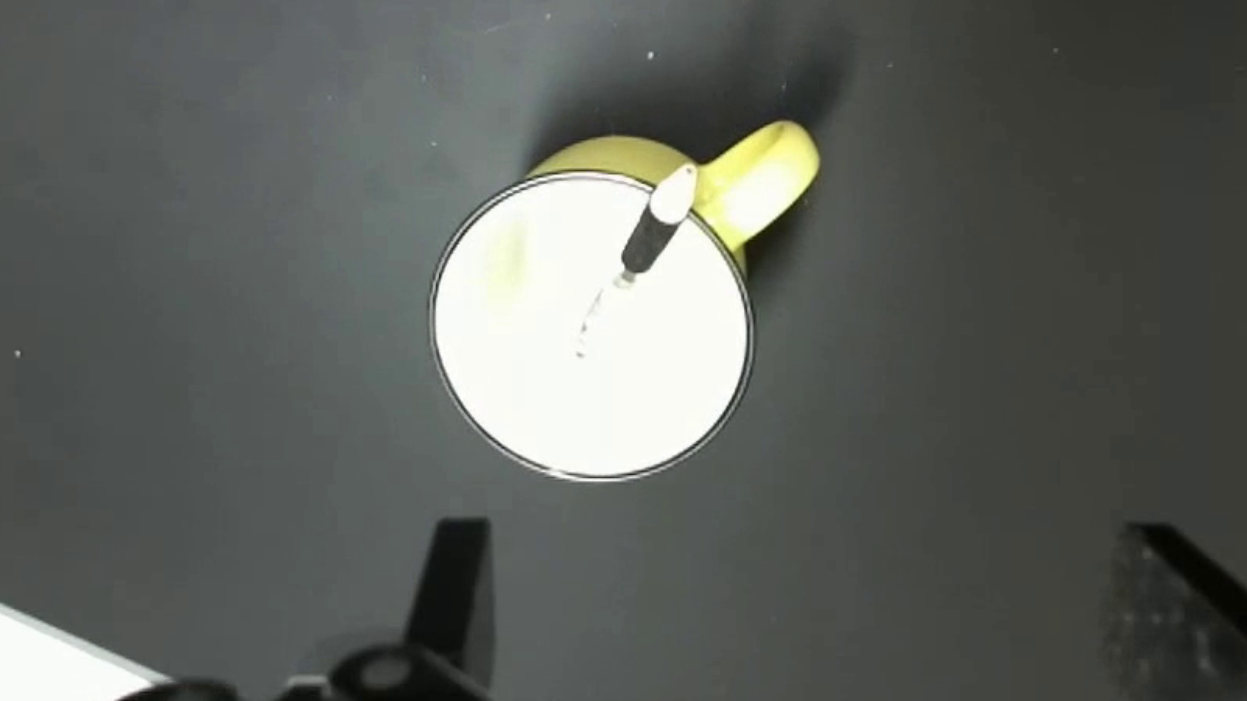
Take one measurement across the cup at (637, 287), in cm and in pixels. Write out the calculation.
Real size: about 8.8 cm
Edge pixels: (460, 228), (752, 326)
Size in pixels = sqrt((752 - 460)^2 + (326 - 228)^2) = 308 px
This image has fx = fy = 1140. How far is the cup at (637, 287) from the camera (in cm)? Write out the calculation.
Depth = focal length * real size / size in pixels = 1140 * 8.8 / 308 = 32.6 cm
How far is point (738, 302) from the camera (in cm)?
32.2
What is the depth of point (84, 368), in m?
0.47
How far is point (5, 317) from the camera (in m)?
0.46
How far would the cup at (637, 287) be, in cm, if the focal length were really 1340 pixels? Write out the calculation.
Depth = focal length * real size / size in pixels = 1340 * 8.8 / 308 = 38.3 cm
